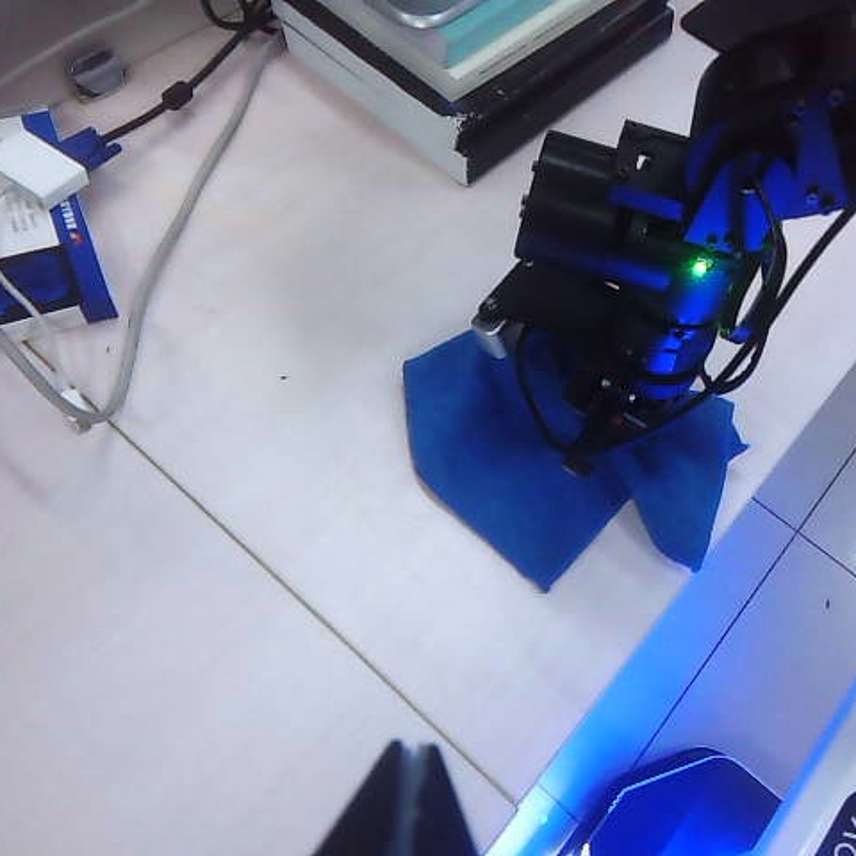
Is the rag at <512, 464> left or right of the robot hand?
right
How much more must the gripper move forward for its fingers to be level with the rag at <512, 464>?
39.2 centimeters
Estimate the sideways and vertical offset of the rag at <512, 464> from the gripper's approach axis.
2.0 centimeters to the right, then 20.0 centimeters down
